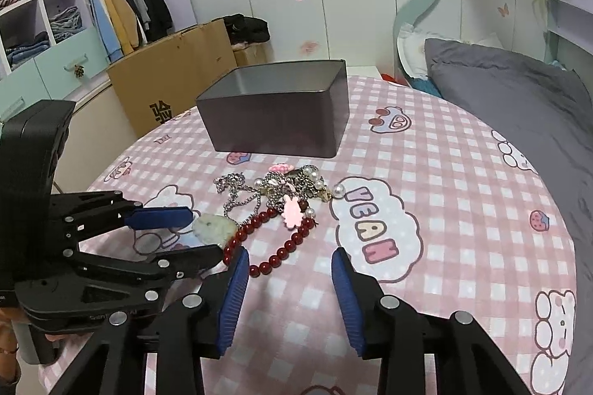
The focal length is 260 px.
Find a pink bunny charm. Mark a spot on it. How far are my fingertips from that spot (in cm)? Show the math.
Where the fingertips would meet: at (290, 261), depth ~ 12.9 cm
Pink bunny charm: at (293, 214), depth ~ 18.1 cm
Ahead = object depth - fingertip depth = 18.1 - 12.9 = 5.2 cm
Right of the fingertips ~ 0.2 cm
Down from the fingertips ~ -2.0 cm
Straight-line distance = sqrt(ahead**2 + right**2 + down**2) = sqrt(5.2**2 + 0.2**2 + (-2.0)**2) = 5.6 cm
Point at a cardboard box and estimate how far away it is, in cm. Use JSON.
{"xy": [160, 80], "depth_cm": 78.1}
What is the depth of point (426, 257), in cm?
14.4
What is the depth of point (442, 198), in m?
0.17
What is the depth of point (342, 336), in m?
0.12
